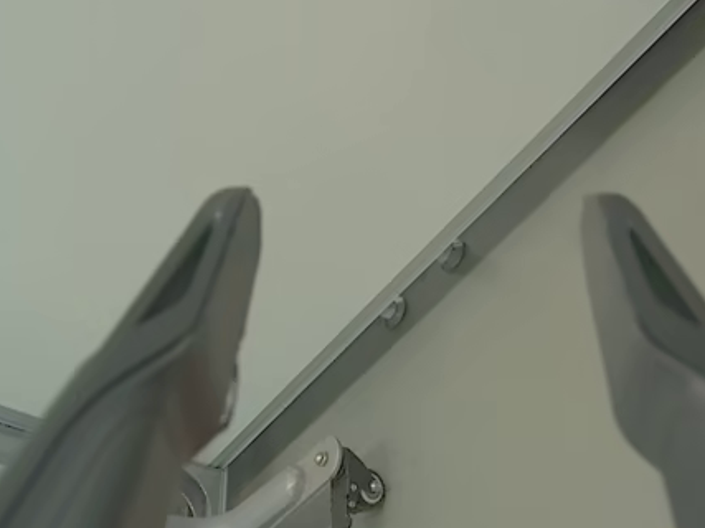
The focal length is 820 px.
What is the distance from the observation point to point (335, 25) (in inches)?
25.23

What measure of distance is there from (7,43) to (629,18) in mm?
508

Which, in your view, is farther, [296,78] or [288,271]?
[288,271]

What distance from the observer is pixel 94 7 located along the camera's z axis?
0.61 meters

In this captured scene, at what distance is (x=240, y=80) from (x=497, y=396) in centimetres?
36.8

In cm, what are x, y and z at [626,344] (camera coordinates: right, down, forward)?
(2.9, 0.9, 8.7)

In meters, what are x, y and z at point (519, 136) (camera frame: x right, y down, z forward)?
(0.154, -0.116, 0.733)

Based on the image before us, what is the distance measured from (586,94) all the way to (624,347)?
0.67m

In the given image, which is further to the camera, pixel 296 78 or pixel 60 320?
pixel 60 320

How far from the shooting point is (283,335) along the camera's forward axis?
0.87 meters

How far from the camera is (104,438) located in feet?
0.26

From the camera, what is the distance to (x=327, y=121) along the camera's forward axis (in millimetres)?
702

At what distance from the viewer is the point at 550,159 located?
0.83m

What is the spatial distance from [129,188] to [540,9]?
0.39 m

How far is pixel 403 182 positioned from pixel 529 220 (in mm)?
150

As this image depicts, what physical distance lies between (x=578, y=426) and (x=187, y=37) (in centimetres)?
44.5

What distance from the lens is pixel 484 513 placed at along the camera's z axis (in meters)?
0.72

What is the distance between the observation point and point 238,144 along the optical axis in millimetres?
709

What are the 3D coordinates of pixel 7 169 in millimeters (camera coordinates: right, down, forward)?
(-294, -81, 700)

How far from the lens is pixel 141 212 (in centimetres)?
74.5
